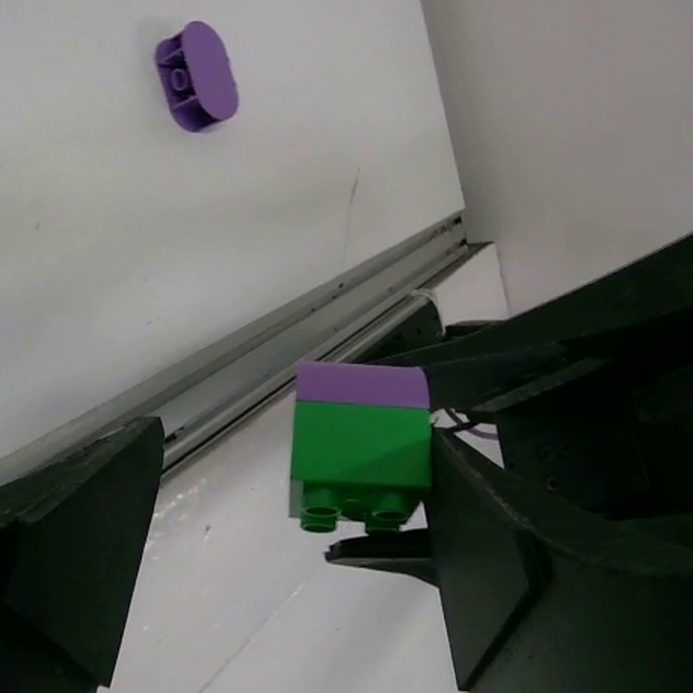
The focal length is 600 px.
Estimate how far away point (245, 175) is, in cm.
45.9
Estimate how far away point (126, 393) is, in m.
0.377
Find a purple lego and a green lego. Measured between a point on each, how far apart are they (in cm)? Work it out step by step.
Purple lego: at (198, 82), depth ≈ 38.6 cm
Green lego: at (360, 456), depth ≈ 13.4 cm
Difference in the image plane ≈ 22.3 cm
Depth difference = 38.6 - 13.4 = 25.2 cm
Distance = sqrt(difference in the image plane^2 + depth difference^2) = sqrt(22.3^2 + 25.2^2) = 33.7 cm
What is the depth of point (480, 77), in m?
0.718
